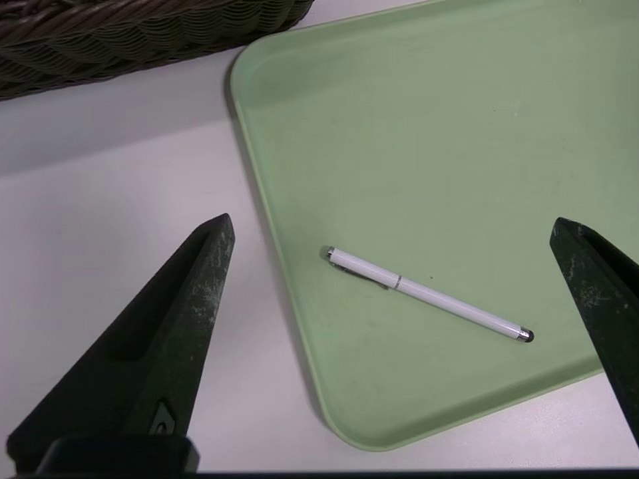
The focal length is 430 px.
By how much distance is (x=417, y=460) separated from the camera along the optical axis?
0.249 m

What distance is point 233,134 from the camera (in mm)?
285

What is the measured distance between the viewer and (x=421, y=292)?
25.8 cm

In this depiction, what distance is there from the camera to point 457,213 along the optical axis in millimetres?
274

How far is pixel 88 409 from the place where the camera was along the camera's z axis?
6.8cm

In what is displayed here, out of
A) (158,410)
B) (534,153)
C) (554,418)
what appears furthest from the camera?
(534,153)

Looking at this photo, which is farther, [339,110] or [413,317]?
[339,110]

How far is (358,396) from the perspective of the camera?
0.834 ft

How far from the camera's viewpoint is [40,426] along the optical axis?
6.6 cm

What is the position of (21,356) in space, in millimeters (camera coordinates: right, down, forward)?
(-171, 68, 263)

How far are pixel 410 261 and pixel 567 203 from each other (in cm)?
11.6

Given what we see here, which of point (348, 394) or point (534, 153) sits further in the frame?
point (534, 153)

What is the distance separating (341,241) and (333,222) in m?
0.013

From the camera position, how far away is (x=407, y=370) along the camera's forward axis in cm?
25.7

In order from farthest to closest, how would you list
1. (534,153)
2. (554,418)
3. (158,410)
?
(534,153)
(554,418)
(158,410)

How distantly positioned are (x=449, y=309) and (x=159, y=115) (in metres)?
0.223

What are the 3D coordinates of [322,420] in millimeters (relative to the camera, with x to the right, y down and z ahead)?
(2, 108, 254)

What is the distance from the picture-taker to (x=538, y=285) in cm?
26.5

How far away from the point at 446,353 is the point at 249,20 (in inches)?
9.05

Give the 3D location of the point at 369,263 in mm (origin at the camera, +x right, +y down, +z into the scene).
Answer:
(31, 14, 261)

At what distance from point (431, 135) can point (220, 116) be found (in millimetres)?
140

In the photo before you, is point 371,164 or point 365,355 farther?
point 371,164
